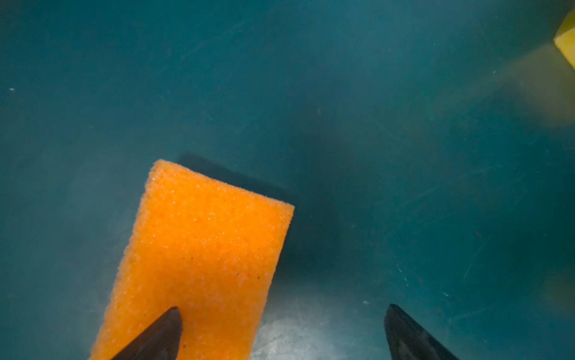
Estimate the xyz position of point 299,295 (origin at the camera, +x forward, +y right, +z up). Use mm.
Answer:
(121, 10, -55)

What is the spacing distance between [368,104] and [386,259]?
0.313ft

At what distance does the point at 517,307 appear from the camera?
15.0 centimetres

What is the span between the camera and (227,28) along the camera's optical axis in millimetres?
118

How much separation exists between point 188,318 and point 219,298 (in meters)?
0.018

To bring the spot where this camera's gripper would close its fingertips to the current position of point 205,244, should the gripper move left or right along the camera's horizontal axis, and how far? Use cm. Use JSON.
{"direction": "left", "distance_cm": 4.1}

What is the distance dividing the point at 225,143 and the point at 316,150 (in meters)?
0.055

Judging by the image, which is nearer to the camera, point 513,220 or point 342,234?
point 342,234

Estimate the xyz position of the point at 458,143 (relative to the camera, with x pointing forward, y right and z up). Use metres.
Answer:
(0.144, 0.126, 0.036)

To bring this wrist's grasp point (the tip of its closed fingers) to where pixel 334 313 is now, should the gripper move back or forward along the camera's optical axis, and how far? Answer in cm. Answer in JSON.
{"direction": "forward", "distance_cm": 3.1}

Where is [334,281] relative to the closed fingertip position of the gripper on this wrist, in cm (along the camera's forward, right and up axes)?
(3.1, 3.3, 0.2)

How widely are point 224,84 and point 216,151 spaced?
37 mm

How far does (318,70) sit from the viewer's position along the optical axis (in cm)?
12.7

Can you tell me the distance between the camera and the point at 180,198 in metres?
0.109

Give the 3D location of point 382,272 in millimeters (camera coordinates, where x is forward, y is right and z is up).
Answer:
(131, 65, -46)

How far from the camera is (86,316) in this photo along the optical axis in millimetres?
102

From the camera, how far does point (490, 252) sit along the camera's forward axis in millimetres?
147

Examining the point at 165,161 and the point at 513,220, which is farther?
the point at 513,220

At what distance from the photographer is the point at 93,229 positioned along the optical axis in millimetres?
104

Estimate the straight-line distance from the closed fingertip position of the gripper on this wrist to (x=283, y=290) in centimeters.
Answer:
2.6

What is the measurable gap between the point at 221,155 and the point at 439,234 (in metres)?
0.153

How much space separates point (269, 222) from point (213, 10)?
4.71 inches

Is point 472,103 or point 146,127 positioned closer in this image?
point 146,127

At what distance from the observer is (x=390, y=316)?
8.7cm

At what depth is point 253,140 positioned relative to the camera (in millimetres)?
119
